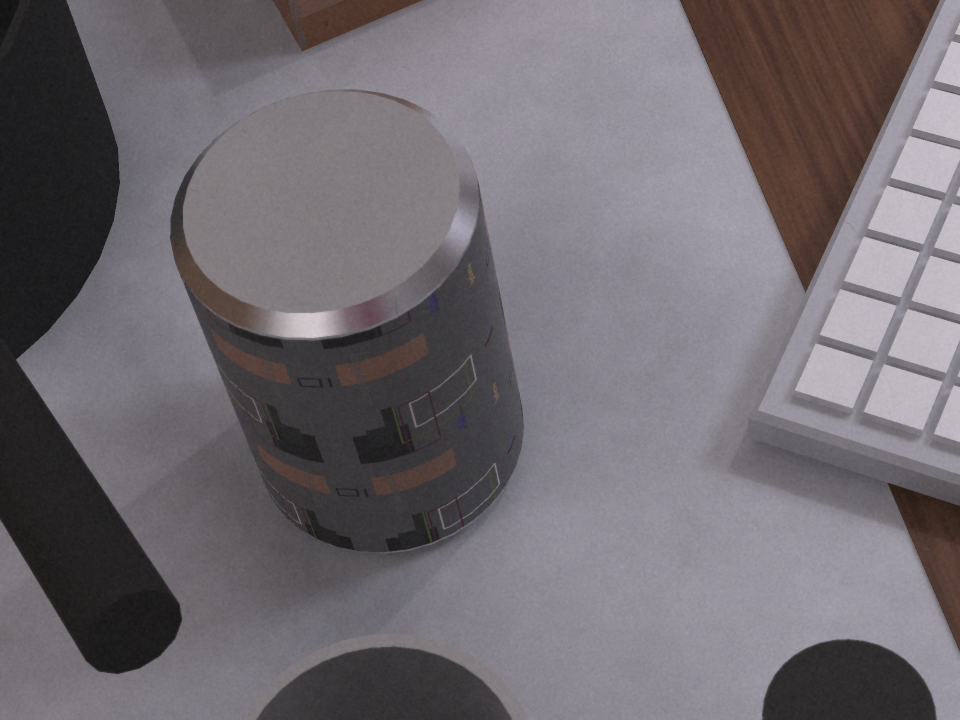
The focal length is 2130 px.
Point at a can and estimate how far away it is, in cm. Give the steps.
Pixel: (354, 316)
Edges: (221, 376), (494, 266)
Span in pixels = √((494 - 221)² + (376 - 266)²) = 294 px
Actual span ≈ 7.2 cm
Depth = focal length × actual span / span in pixels = 2130 × 7.2 / 294 = 52.2 cm
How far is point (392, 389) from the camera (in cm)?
50.4
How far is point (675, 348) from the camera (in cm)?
59.6
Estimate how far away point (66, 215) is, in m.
0.61
